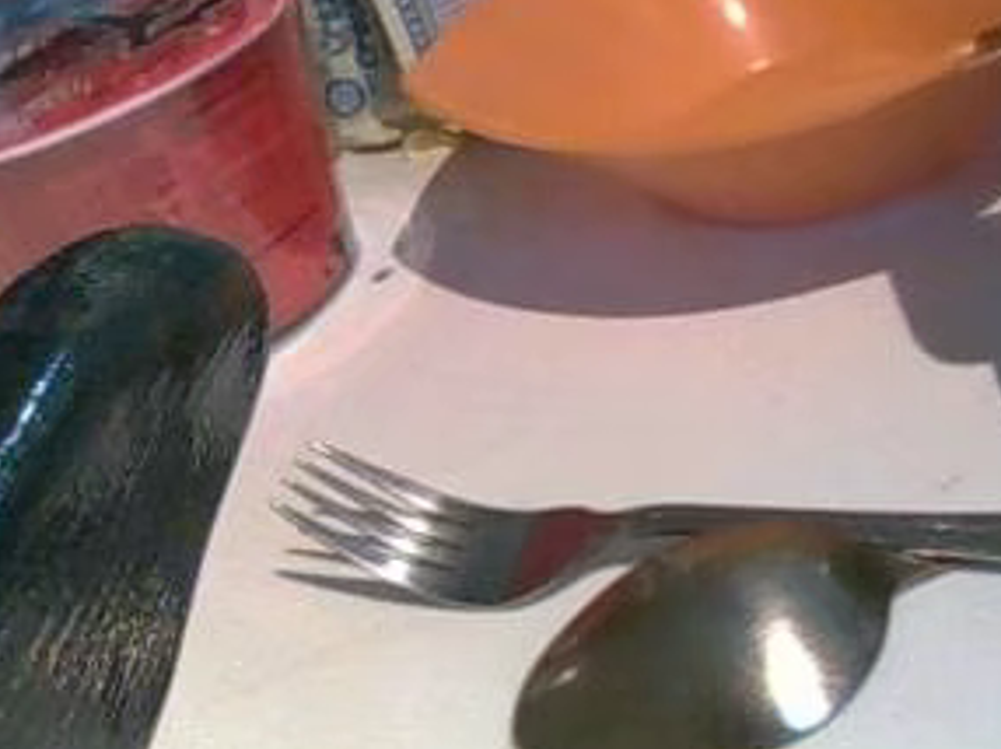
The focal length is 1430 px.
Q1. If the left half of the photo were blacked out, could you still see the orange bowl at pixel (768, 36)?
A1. yes

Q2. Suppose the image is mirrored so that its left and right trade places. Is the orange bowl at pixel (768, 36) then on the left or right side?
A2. left

